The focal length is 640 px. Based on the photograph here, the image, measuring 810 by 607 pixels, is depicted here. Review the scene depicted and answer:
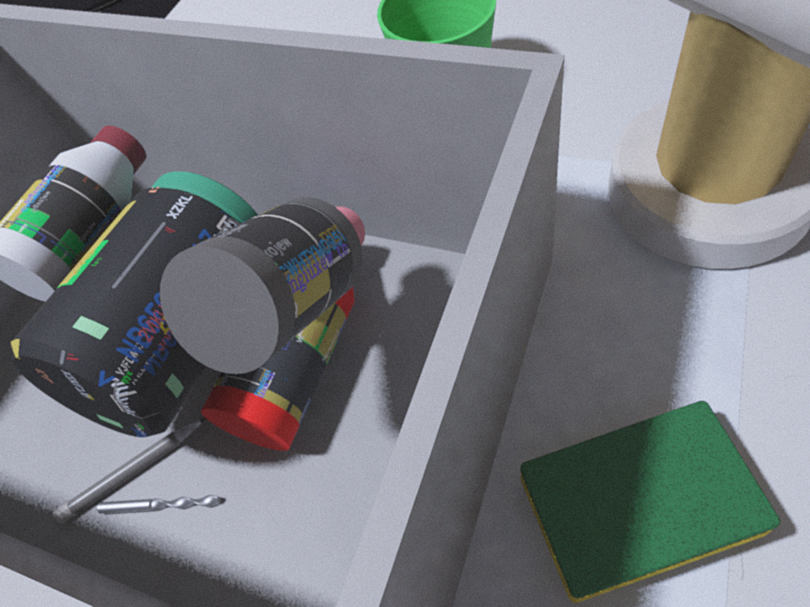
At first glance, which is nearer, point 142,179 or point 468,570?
point 468,570

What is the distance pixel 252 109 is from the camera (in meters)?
0.407

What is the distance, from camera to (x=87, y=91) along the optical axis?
45.3cm

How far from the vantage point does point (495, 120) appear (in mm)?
346

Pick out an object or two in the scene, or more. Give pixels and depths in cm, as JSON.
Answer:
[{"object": "jar", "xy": [118, 312], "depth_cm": 31.8}, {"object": "bottle", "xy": [67, 212], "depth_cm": 35.3}]

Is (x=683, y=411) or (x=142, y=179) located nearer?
(x=683, y=411)

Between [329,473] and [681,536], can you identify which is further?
[329,473]

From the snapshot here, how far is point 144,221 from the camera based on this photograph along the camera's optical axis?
349 millimetres

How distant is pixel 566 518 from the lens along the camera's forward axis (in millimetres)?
339

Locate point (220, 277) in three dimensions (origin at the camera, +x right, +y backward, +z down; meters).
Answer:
(-0.079, -0.275, -0.011)

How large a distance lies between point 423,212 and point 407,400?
0.420ft

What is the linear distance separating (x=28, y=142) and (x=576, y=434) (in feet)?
1.461

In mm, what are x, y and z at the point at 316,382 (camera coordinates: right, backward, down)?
(-55, -401, 49)

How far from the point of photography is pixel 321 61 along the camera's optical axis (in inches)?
13.89

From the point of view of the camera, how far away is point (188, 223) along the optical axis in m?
0.352

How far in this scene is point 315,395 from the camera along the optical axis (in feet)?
1.391

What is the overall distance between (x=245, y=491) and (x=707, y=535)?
261 mm

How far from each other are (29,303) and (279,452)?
0.841 ft
